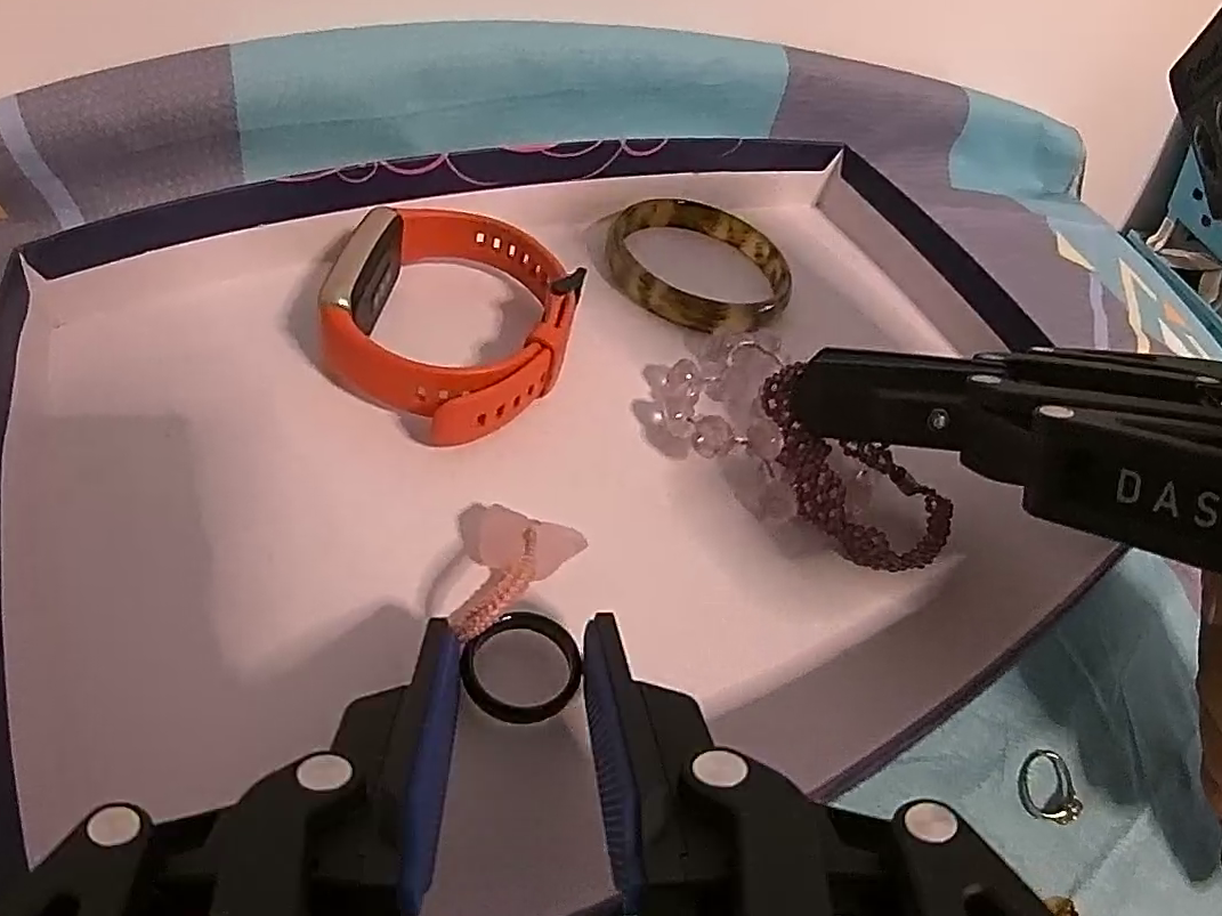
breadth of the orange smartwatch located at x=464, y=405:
62 mm
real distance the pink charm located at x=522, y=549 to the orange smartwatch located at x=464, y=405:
33 mm
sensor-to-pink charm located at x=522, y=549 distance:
144 mm
